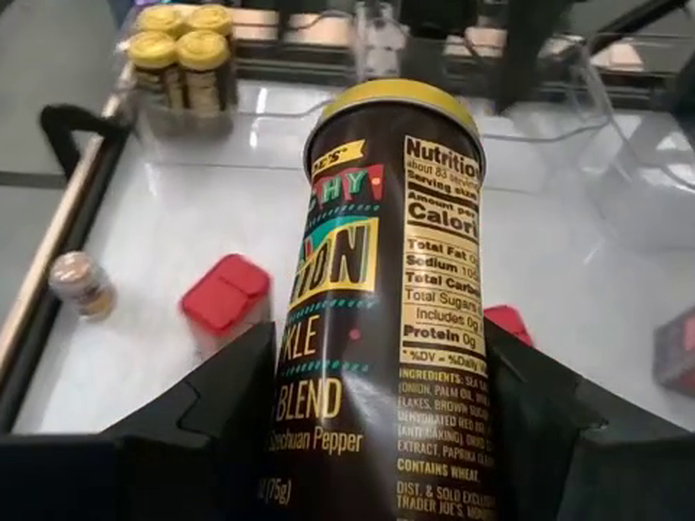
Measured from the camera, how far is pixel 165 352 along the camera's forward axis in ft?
1.33

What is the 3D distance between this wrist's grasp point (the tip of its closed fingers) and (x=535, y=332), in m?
0.39

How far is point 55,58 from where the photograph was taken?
200.9cm

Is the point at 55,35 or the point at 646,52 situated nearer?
the point at 646,52

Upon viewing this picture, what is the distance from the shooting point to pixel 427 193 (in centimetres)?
9.6

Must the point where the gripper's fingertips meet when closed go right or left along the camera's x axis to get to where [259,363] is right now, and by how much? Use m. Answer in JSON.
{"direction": "left", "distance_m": 0.020}

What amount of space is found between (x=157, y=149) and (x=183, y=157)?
0.03 m

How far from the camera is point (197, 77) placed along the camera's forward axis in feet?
1.60

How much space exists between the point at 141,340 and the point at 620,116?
0.67 meters

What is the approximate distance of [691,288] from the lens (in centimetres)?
50.4

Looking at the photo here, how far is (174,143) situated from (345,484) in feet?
1.77

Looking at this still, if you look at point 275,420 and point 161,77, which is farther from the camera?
point 161,77

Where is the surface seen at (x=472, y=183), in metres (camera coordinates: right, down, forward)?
(0.028, -0.017, 0.106)

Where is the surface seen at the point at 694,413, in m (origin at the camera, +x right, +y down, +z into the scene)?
(0.305, 0.135, 0.424)

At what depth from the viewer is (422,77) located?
2.105 feet

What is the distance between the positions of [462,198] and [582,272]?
45.7cm

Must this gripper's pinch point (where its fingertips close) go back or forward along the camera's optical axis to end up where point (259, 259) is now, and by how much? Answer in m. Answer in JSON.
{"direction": "forward", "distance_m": 0.360}

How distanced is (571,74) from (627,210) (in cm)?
18.3

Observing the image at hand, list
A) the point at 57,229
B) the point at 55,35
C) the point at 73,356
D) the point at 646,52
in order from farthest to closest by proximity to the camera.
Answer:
the point at 55,35, the point at 646,52, the point at 57,229, the point at 73,356

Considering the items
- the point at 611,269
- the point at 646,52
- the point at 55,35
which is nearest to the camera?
the point at 611,269

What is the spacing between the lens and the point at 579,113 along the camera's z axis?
578 millimetres

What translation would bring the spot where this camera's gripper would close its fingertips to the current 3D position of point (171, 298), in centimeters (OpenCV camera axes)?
(-17.1, 1.6, 32.5)

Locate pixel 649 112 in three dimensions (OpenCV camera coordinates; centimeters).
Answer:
(41.9, -20.6, 67.0)

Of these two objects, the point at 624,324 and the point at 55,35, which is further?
the point at 55,35

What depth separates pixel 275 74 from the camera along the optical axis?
0.64 meters

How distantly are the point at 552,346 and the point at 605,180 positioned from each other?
25.2 centimetres

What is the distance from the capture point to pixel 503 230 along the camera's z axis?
0.52 metres
